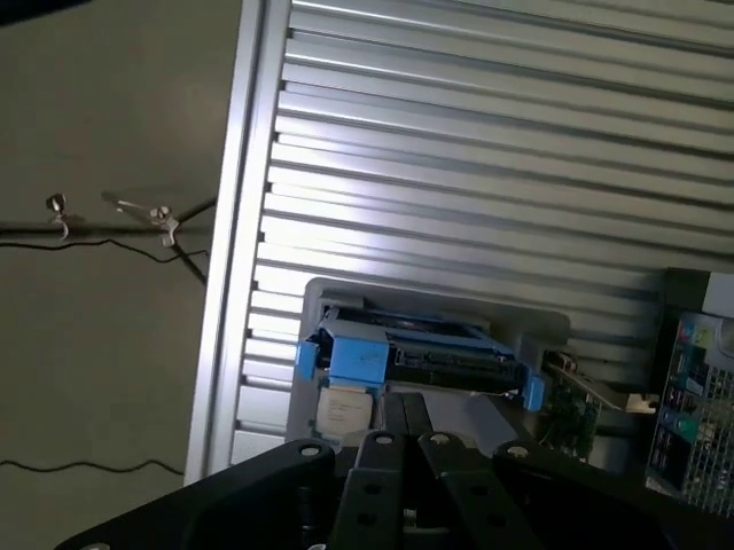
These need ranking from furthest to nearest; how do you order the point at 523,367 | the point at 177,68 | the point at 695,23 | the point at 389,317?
1. the point at 177,68
2. the point at 695,23
3. the point at 389,317
4. the point at 523,367

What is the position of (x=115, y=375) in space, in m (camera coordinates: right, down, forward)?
(-0.711, 0.270, 1.265)

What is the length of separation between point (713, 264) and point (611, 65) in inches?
7.22

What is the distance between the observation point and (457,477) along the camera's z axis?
3.46 inches

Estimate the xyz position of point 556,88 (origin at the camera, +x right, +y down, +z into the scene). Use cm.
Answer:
(15.1, -15.2, 35.6)

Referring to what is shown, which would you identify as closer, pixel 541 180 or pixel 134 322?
pixel 541 180

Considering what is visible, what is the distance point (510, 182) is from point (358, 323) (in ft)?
0.62

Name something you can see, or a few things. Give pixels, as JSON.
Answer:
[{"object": "thin black cable", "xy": [93, 464]}]

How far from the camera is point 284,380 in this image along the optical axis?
0.38 m

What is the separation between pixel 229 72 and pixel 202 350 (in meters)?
1.06

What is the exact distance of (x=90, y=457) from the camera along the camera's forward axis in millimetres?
1289

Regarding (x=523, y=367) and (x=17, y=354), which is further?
(x=17, y=354)

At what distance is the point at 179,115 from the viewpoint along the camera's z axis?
1.22 m

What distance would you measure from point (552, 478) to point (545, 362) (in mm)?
258

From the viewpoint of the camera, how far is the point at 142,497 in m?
1.29

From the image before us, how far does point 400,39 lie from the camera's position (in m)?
0.35

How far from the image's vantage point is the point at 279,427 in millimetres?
381

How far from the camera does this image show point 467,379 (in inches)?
8.52
